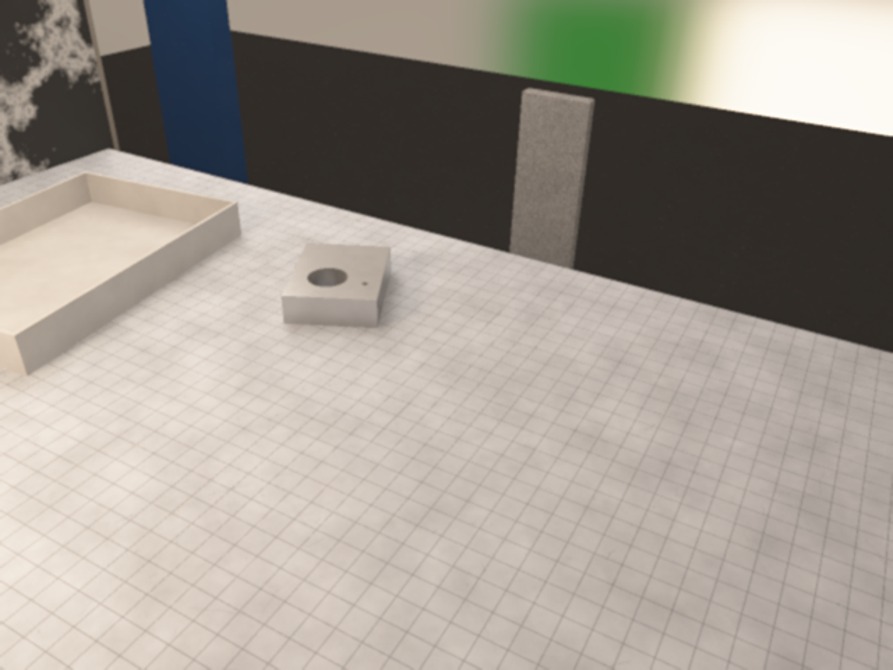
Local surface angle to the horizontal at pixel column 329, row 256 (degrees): 0
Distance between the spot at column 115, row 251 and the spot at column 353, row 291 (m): 0.36
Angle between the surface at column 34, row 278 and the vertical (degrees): 90
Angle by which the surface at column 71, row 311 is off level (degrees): 89
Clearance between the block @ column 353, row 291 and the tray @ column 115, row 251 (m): 0.13
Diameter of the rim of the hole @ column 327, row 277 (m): 0.05
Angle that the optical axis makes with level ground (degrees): 32
